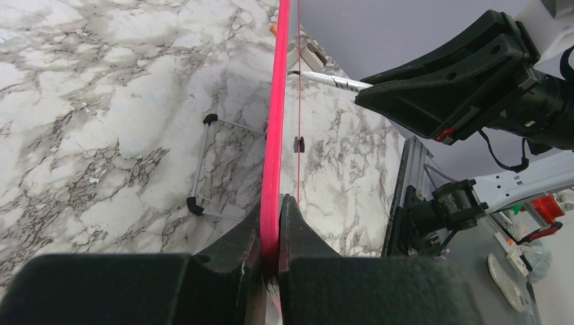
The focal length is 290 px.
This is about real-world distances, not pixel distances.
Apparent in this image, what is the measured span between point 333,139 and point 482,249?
1.871 feet

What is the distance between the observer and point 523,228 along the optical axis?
3.351 feet

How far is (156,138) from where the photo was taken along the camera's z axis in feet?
1.20

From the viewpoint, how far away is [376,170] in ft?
2.15

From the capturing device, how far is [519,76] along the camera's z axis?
212 mm

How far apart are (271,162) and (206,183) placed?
0.29 m

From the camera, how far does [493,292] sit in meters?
0.73

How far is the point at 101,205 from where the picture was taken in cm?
29.5

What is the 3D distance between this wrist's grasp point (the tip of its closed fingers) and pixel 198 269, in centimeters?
11.1

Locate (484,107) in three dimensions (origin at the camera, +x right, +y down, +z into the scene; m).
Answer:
(0.162, -0.048, 0.242)

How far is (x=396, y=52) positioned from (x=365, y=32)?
3.74 inches

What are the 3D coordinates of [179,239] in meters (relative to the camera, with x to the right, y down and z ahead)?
(-0.124, 0.083, 0.328)

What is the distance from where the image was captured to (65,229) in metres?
0.27

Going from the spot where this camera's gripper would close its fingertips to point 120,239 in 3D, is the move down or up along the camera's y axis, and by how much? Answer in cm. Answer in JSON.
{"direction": "down", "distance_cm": 5.5}

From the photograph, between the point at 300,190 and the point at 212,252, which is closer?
the point at 212,252

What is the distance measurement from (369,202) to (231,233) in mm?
520

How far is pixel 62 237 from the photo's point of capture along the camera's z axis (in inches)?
10.43

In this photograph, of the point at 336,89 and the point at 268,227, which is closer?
the point at 268,227

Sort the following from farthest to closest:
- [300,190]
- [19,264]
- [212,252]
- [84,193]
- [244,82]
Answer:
[244,82] > [300,190] > [84,193] > [19,264] > [212,252]

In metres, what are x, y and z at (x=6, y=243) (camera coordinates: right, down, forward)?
(-0.237, 0.065, 0.242)

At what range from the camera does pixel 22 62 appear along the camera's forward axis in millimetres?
311

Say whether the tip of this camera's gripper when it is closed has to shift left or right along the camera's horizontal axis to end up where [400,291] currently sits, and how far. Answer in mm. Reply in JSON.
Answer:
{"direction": "right", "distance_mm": 19}

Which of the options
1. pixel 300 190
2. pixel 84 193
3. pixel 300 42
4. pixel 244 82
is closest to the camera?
pixel 84 193

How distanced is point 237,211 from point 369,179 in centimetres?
33.1

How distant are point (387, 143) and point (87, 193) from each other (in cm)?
64.9

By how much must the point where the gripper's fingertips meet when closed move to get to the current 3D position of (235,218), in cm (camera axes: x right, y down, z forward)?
(-6.3, 4.9, 23.0)

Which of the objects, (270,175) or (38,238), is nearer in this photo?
(270,175)
